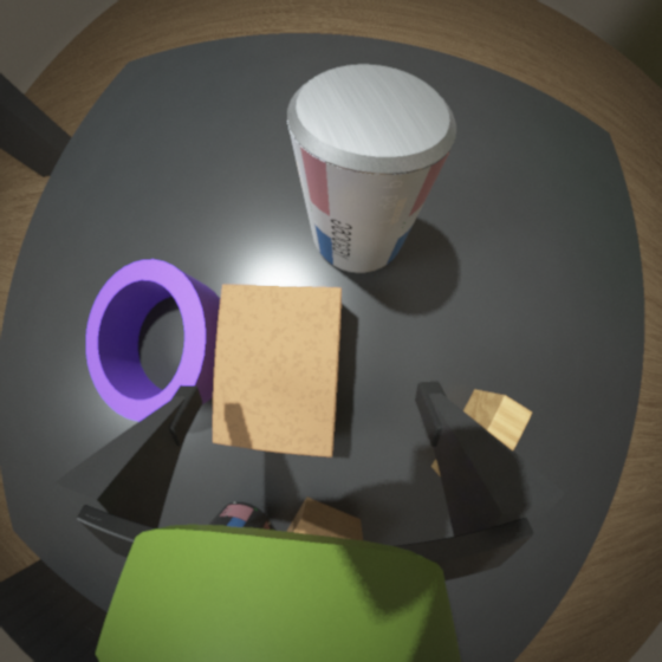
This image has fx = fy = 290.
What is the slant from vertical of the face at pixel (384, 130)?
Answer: ~90 degrees
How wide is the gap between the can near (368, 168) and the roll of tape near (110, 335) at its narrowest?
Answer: ~7.8 cm
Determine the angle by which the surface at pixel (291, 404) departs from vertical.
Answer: ~90 degrees
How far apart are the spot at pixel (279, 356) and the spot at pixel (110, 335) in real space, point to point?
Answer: ~13.2 cm
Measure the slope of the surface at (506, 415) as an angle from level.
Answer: ~0 degrees
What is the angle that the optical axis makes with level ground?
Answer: ~84 degrees
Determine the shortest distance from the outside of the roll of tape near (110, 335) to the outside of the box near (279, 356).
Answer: ~0.4 cm
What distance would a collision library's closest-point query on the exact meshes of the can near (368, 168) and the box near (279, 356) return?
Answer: ~2.2 cm
